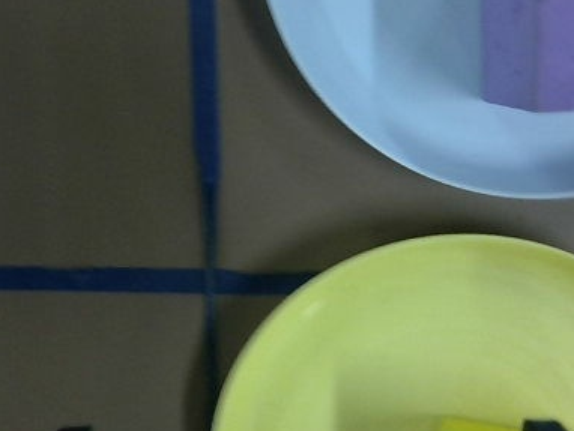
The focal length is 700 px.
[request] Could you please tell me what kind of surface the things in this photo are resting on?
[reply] They are resting on a flat brownish surface marked with crossing dark blue lines.
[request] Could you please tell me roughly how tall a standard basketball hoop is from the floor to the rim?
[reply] About 3 metres (10 feet)
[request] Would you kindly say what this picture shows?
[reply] It shows parts of a light blue plate and a yellow plate, with a purple block on the blue one and a yellow object on the yellow one.
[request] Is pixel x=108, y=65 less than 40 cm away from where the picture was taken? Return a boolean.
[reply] true
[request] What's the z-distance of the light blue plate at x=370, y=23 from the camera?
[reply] 24.8 cm
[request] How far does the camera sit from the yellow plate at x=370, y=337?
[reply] 26.9 cm
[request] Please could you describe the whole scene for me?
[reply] Two plates, one light blue and one yellow, sit on a brownish surface crossed by dark blue lines, and both are cut off by the edges of the photo. A purple block rests on the blue plate, and part of a bright yellow object is visible on the yellow plate. Small dark shapes show along the bottom edge of the picture.
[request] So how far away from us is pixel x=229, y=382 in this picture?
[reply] 26.4 cm
